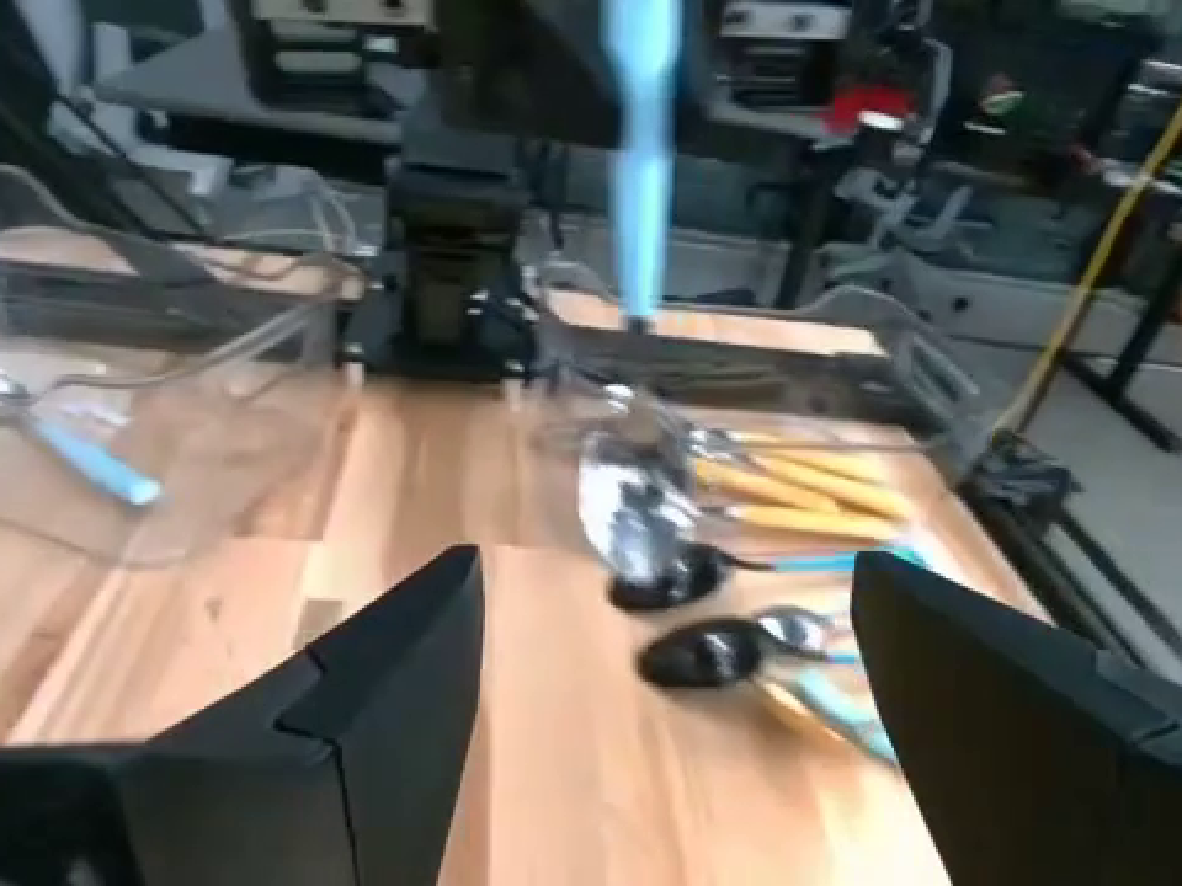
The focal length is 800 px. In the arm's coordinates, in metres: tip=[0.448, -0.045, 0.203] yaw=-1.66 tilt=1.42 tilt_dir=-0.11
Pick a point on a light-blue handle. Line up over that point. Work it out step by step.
Light-blue handle: at (109, 471)
Going straight down, the gripper lands: below the image
Offset right in the image ≈ -0.241 m
Offset up in the image ≈ 0.261 m
Image right, in the arm's axes = (cos(yaw), sin(yaw)) = (cos(-1.66), sin(-1.66)) = (-0.089, -0.996)
Image up, in the arm's axes = (-sin(yaw), cos(yaw)) = (0.996, -0.089)
Move = offset right * image right + offset up * image up = -0.241 * (-0.089, -0.996) + 0.261 * (0.996, -0.089) = (0.281, 0.217) m
New position = tip + move = (0.448, -0.045) + (0.281, 0.217) = (0.729, 0.172) m
Length of the move = sqrt(0.281^2 + 0.217^2) = 0.355 m
Lined up to begin with (within 0.02 m)? 0.355 >= 0.02, so no
